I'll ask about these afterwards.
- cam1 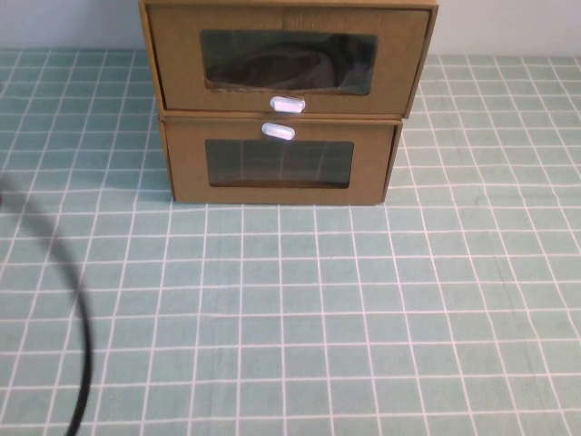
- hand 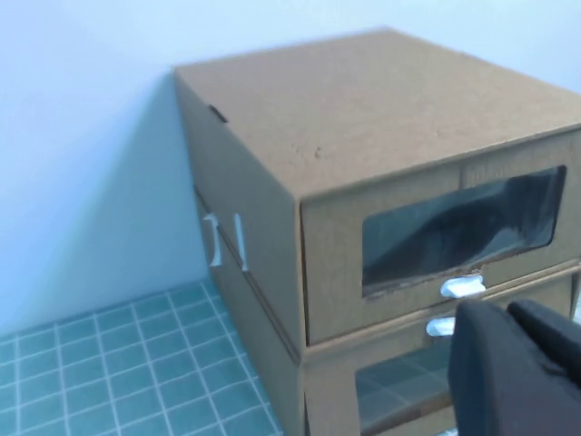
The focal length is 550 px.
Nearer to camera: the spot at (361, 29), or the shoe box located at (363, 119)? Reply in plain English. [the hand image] That's the shoe box located at (363, 119).
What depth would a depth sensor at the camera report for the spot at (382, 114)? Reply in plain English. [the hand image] I'd estimate 18.4 inches.
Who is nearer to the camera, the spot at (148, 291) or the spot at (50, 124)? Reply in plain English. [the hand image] Should be the spot at (50, 124).
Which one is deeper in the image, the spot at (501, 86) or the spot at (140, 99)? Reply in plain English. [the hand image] The spot at (140, 99) is the farther one.
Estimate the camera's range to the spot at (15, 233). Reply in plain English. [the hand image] Close to 26.5 inches.
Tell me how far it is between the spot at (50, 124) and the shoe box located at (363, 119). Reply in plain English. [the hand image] Roughly 14.7 inches.
